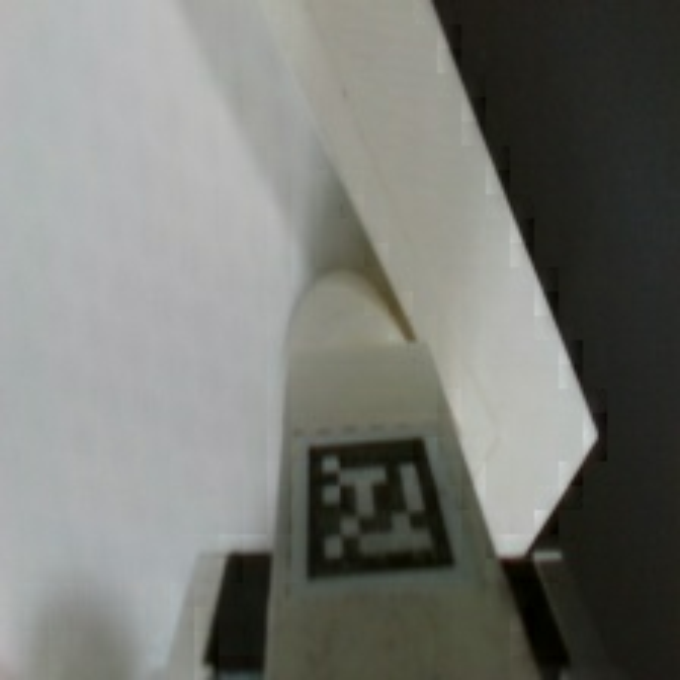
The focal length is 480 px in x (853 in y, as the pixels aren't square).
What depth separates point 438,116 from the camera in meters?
0.104

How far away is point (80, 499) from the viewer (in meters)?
0.131

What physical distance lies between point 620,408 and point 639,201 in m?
0.038

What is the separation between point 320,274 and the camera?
0.132 metres

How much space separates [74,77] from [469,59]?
10.0cm

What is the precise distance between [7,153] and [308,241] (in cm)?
7.3

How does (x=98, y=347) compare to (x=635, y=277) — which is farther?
(x=635, y=277)

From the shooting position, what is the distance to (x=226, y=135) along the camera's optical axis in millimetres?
122

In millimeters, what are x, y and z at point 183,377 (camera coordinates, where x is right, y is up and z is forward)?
(-44, -7, 131)

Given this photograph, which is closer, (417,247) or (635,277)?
(417,247)

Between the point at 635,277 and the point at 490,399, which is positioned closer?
the point at 490,399

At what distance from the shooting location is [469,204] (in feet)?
0.356

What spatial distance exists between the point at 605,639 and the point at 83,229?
0.600 feet

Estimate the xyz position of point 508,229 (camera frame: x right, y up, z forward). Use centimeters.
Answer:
(3.8, 1.4, 11.1)

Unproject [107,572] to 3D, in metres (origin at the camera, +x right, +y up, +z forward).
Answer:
(-0.067, -0.038, 0.136)

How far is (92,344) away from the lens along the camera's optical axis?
0.125 metres

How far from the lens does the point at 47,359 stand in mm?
124

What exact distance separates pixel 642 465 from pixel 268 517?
12.4 cm

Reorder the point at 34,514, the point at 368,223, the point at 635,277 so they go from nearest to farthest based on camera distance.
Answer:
the point at 368,223
the point at 34,514
the point at 635,277

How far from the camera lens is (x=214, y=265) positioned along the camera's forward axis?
127 millimetres

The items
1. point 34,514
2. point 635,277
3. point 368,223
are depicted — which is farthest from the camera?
point 635,277

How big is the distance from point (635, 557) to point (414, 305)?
0.113m

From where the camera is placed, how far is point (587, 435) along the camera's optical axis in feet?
0.412
